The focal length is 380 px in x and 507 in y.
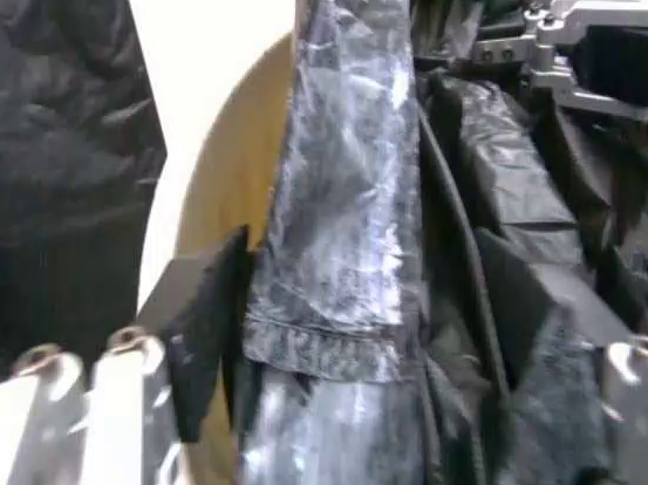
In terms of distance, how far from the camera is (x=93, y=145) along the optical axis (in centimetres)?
30.3

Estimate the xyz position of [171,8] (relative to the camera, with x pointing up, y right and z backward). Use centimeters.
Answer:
(19.0, -16.5, -41.3)

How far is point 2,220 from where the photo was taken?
272 millimetres

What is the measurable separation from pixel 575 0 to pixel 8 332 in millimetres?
401

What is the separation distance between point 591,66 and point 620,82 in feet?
0.05

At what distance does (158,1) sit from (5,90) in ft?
0.60

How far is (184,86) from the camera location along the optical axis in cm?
42.9

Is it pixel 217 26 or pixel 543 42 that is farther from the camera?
pixel 217 26

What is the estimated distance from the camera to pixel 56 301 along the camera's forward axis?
30.4 cm

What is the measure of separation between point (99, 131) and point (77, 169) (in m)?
0.03

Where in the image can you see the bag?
(347, 225)

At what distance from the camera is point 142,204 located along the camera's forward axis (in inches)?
13.08

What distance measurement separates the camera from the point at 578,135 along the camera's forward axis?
189mm

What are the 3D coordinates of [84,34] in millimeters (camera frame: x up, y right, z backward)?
(119, -182, -289)

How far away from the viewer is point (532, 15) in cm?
19.9

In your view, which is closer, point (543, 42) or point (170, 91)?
point (543, 42)

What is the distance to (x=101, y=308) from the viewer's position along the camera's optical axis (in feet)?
1.07

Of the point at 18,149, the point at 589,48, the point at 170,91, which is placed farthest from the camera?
the point at 170,91
